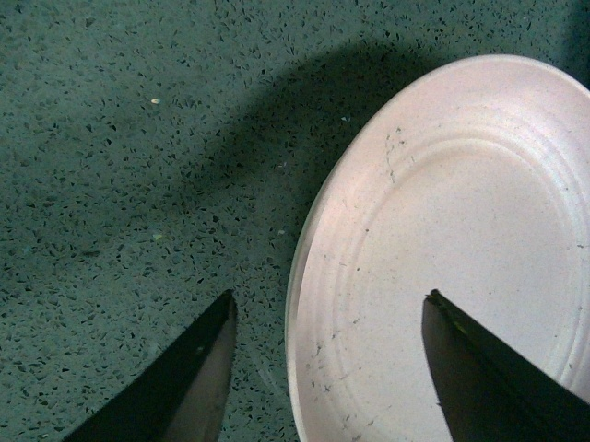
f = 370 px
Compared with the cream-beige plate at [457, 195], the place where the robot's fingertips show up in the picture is lower.
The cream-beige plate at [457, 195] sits 4.7 inches from the gripper's fingertips.
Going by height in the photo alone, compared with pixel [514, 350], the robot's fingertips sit higher.
